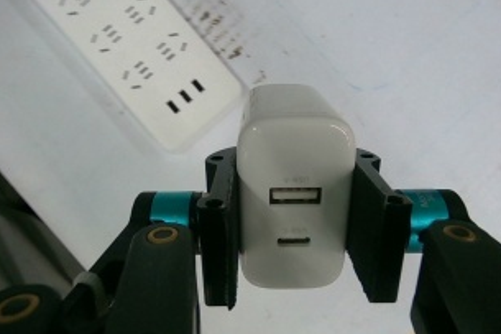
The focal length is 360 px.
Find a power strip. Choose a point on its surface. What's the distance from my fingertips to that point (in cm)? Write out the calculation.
Where the fingertips would meet: pixel (282, 198), depth ≈ 11.2 cm
Power strip: pixel (128, 55), depth ≈ 30.7 cm
Forward = object depth − fingertip depth = 30.7 − 11.2 = 19.5 cm
Right of the fingertips ≈ -11.7 cm
Down from the fingertips ≈ -11.2 cm
Distance = √(forward² + right² + down²) = √(19.5² + (-11.7)² + (-11.2)²) = 25.3 cm
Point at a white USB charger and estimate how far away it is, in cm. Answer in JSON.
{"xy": [296, 198], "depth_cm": 10.0}
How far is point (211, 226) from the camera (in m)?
0.082
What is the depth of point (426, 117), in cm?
34.4
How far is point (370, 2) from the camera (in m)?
0.344
